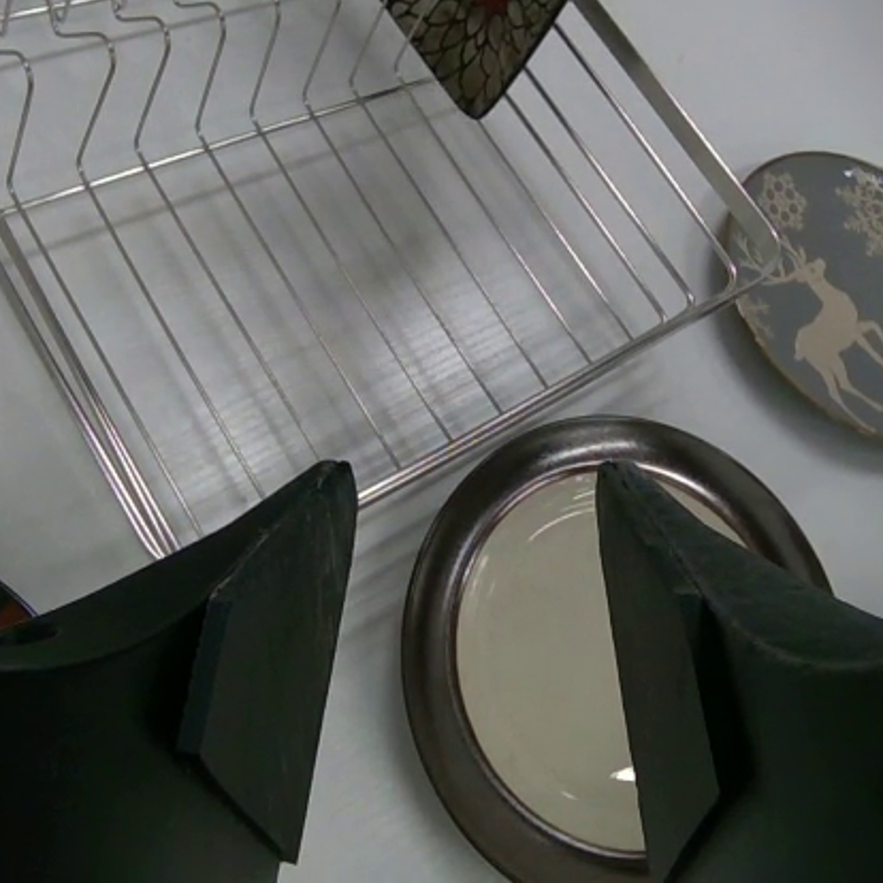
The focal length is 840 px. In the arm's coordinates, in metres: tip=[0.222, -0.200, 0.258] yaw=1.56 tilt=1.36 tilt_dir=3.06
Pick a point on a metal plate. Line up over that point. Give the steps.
Metal plate: pixel (525, 849)
Spot straight below the gripper: (327, 665)
Gap right in the image ≈ 0.086 m
Gap up in the image ≈ -0.072 m
Image right, in the arm's axes = (cos(yaw), sin(yaw)) = (cos(1.56), sin(1.56)) = (0.011, 1.000)
Image up, in the arm's axes = (-sin(yaw), cos(yaw)) = (-1.000, 0.011)
Move = gap right × image right + gap up × image up = 0.086 × (0.011, 1.000) + (-0.072) × (-1.000, 0.011) = (0.073, 0.085) m
Goal = tip + move = (0.222, -0.200) + (0.073, 0.085) = (0.295, -0.115) m
Length of the move = √(0.073² + 0.085²) = 0.112 m
Lined up before moving (within 0.02 m)? 0.112 ≥ 0.02, so no
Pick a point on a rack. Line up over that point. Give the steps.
Rack: pixel (269, 263)
Spot straight below the gripper: (327, 665)
Gap right in the image ≈ -0.046 m
Gap up in the image ≈ 0.196 m
Image right, in the arm's axes = (cos(yaw), sin(yaw)) = (cos(1.56), sin(1.56)) = (0.011, 1.000)
Image up, in the arm's axes = (-sin(yaw), cos(yaw)) = (-1.000, 0.011)
Move = gap right × image right + gap up × image up = -0.046 × (0.011, 1.000) + 0.196 × (-1.000, 0.011) = (-0.197, -0.044) m
Goal = tip + move = (0.222, -0.200) + (-0.197, -0.044) = (0.025, -0.244) m
Length of the move = √((-0.197)² + (-0.044)²) = 0.202 m
Lined up before moving (within 0.02 m)? 0.202 ≥ 0.02, so no
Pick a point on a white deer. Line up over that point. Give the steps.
White deer: pixel (837, 327)
Spot straight below the gripper: (327, 665)
Gap right in the image ≈ 0.303 m
Gap up in the image ≈ 0.215 m
Image right, in the arm's axes = (cos(yaw), sin(yaw)) = (cos(1.56), sin(1.56)) = (0.011, 1.000)
Image up, in the arm's axes = (-sin(yaw), cos(yaw)) = (-1.000, 0.011)
Move = gap right × image right + gap up × image up = 0.303 × (0.011, 1.000) + 0.215 × (-1.000, 0.011) = (-0.212, 0.305) m
Goal = tip + move = (0.222, -0.200) + (-0.212, 0.305) = (0.010, 0.105) m
Length of the move = √((-0.212)² + 0.305²) = 0.371 m
Lined up before moving (within 0.02 m)? 0.371 ≥ 0.02, so no
